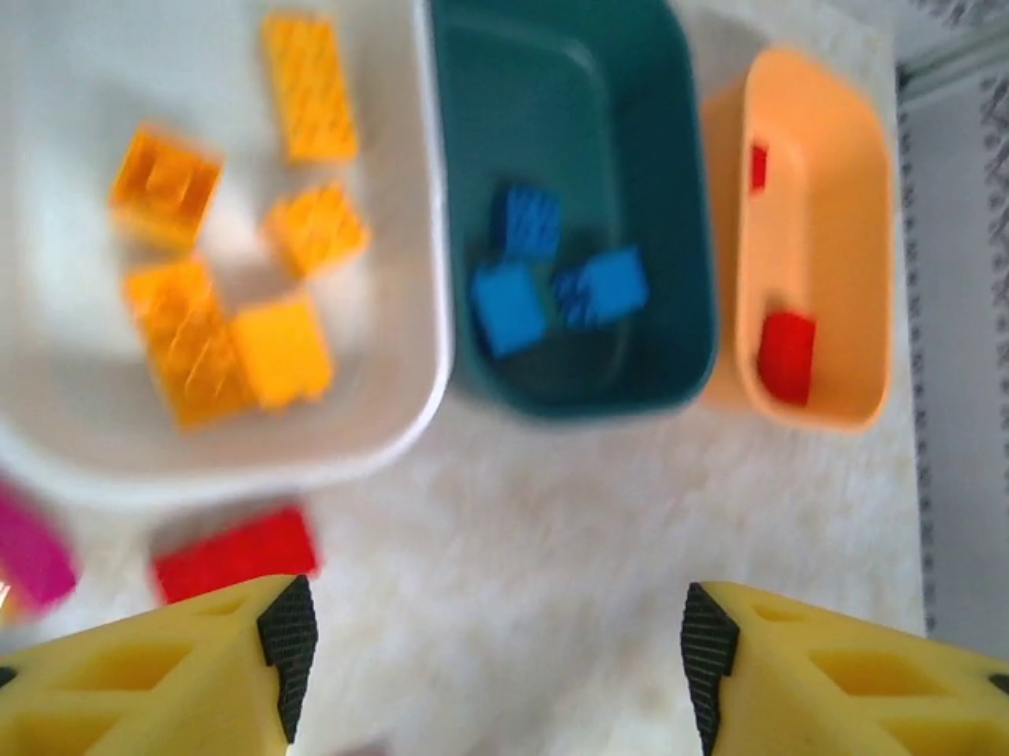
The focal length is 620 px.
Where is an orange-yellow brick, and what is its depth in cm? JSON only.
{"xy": [309, 87], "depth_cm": 28.1}
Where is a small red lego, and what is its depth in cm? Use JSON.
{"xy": [271, 544], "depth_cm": 26.4}
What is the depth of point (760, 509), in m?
0.46
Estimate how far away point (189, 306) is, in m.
0.25
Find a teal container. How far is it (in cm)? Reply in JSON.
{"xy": [569, 98], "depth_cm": 38.2}
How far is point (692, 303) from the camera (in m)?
0.35
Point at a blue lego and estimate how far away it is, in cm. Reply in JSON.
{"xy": [506, 300], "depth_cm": 31.3}
